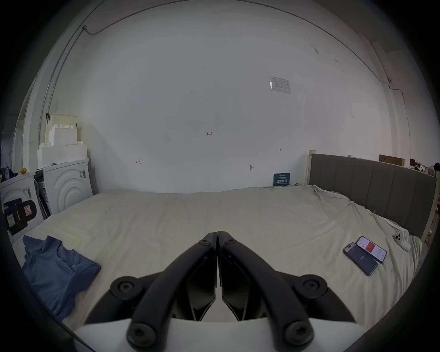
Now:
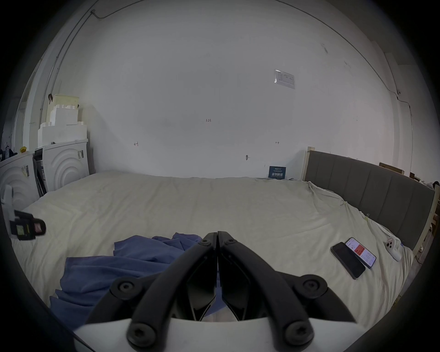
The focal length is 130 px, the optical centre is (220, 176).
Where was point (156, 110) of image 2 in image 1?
[156, 126]
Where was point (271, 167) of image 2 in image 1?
[275, 174]
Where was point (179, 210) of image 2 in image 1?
[191, 229]
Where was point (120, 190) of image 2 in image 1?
[127, 210]
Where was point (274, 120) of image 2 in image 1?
[274, 128]
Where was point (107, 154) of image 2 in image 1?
[110, 173]
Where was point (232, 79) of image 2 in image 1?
[229, 90]
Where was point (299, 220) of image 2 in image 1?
[310, 226]
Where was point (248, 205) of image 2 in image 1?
[258, 217]
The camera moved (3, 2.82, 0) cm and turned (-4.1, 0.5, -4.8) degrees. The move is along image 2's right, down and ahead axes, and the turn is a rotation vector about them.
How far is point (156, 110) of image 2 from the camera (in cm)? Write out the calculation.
Match in image 1: (156, 126)
Lens distortion: too large to triangulate
Estimated depth ~ 92.1 cm
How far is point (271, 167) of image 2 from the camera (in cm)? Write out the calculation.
Match in image 1: (275, 174)
Lens distortion: small
Without the rotation = (275, 174) rotated by (4.1, -0.5, 4.8) degrees = (274, 169)
Shift in x = 274 - 271 = 3 px, too small to triangulate
Estimated depth ~ 112.3 cm
